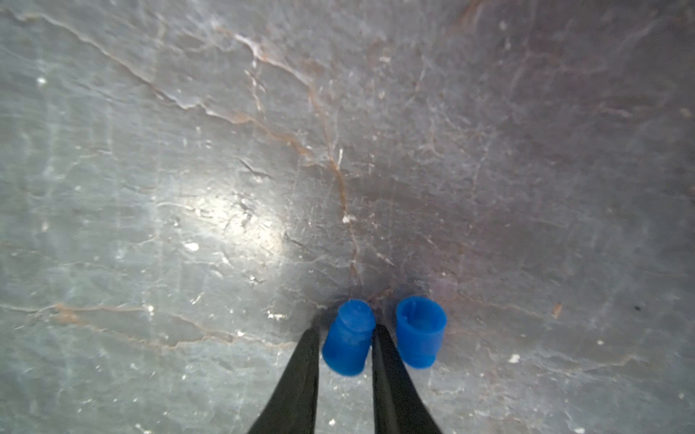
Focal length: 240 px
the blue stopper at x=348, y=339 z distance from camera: 8.5cm
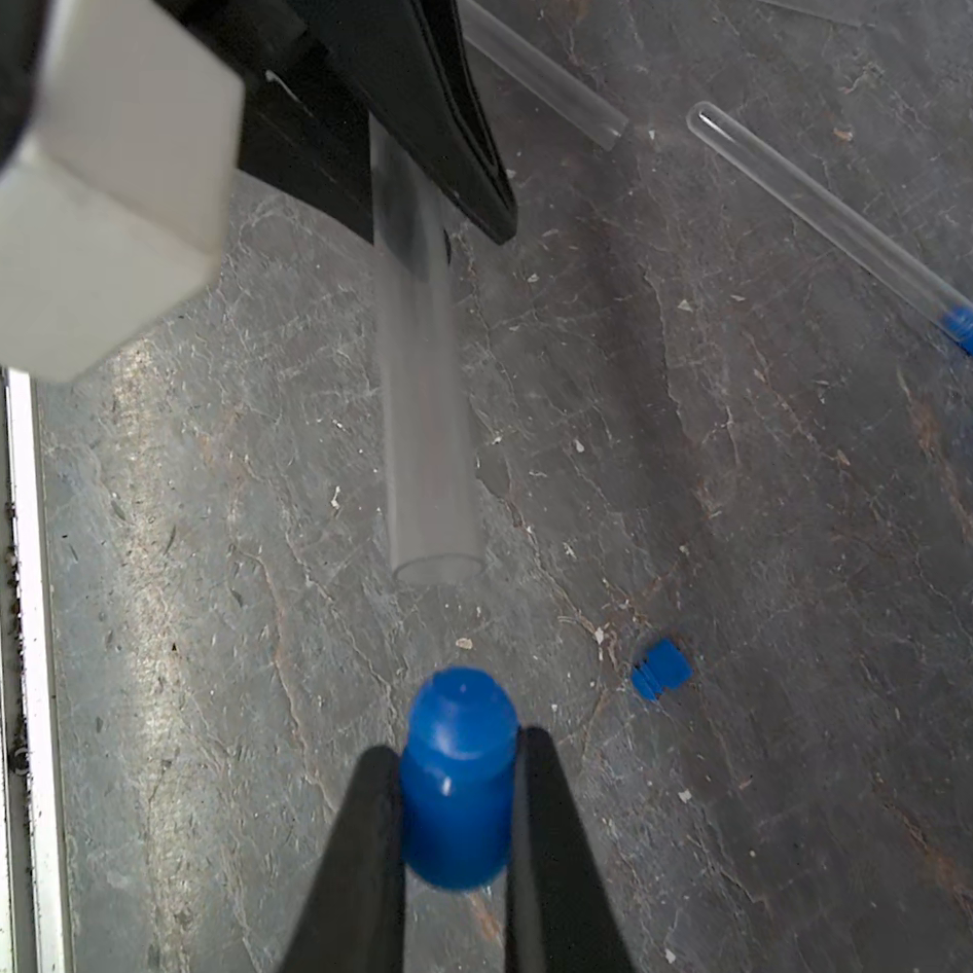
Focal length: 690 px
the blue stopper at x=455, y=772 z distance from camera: 8.7cm
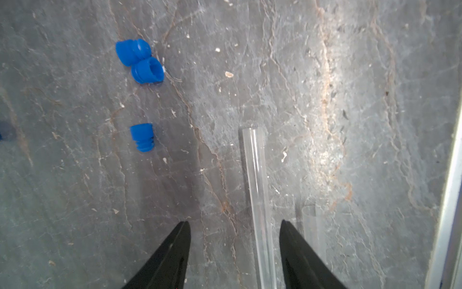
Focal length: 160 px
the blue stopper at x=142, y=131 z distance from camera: 12.9cm
